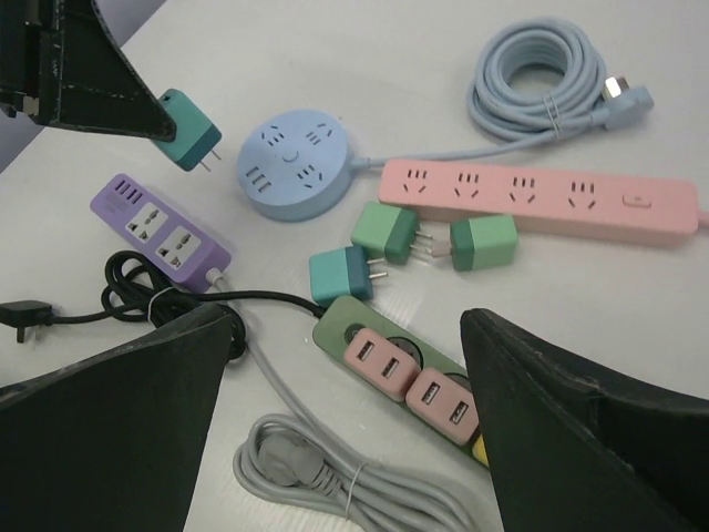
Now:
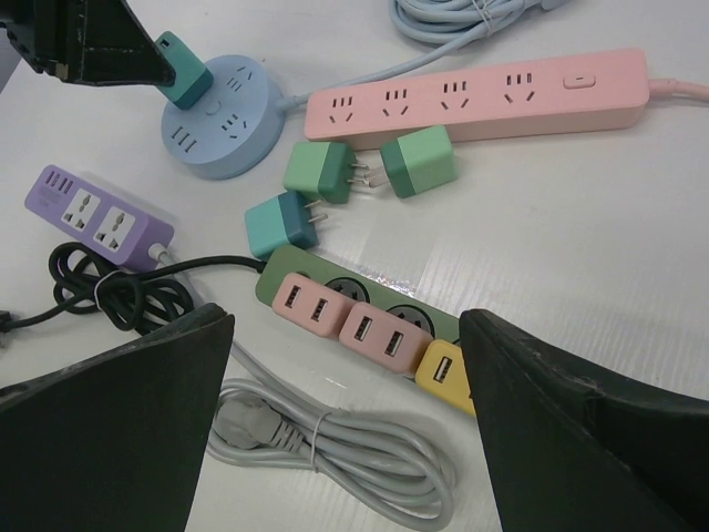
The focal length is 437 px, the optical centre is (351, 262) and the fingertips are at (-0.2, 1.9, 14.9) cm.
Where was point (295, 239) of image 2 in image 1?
[356, 291]
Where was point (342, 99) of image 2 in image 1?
[417, 171]
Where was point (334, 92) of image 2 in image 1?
[410, 163]
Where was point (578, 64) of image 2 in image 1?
[637, 185]
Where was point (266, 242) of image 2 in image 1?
[328, 289]
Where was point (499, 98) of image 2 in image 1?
[563, 200]
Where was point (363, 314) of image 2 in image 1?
[433, 380]
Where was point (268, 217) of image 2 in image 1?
[332, 266]
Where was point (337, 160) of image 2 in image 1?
[405, 226]
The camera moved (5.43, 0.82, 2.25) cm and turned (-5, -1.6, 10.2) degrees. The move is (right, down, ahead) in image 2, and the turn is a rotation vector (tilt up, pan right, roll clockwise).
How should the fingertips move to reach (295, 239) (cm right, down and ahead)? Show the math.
In image 1: (356, 291)
Lens distortion: small
Corrected for the turn = (356, 291) rotated by (5, 1.6, -10.2) degrees = (370, 251)
Disparity in x = 370 - 295 = 75 px
Pixels from centre = 370 - 351 = 19 px
Depth = (focal length * move right - pixels from centre * move ahead) / disparity = (437 * 5.43 - 19 * 2.25) / 75 = (2372.91 - 42.75) / 75 = 2330.16 / 75 = 31.1 cm
Right of the camera = (x - centre x) * depth / focal length = (295 - 351) * 31.1 / 437 = -4.0 cm
Down from the camera = (y - centre y) * depth / focal length = (239 - 262) * 31.1 / 437 = -1.6 cm
Offset = (right, down, depth) - fingertips = (-4.0, -1.6, 31.1) - (-0.2, 1.9, 14.9) = (-3.8, -3.5, 16.2) cm
Between the fingers? no
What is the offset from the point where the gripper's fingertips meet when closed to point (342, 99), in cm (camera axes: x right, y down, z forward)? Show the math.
In image 1: (417, 171)
Lens distortion: small
Corrected for the turn = (417, 171) rotated by (5, 1.6, -10.2) degrees = (410, 118)
Disparity in x = 410 - 342 = 68 px
Pixels from centre = 410 - 351 = 59 px
Depth = (focal length * move right - pixels from centre * move ahead) / disparity = (437 * 5.43 - 59 * 2.25) / 68 = (2372.91 - 132.75) / 68 = 2240.16 / 68 = 32.9 cm
Right of the camera = (x - centre x) * depth / focal length = (342 - 351) * 32.9 / 437 = -0.7 cm
Down from the camera = (y - centre y) * depth / focal length = (99 - 262) * 32.9 / 437 = -12.3 cm
Offset = (right, down, depth) - fingertips = (-0.7, -12.3, 32.9) - (-0.2, 1.9, 14.9) = (-0.5, -14.2, 18.0) cm
Between the fingers? no
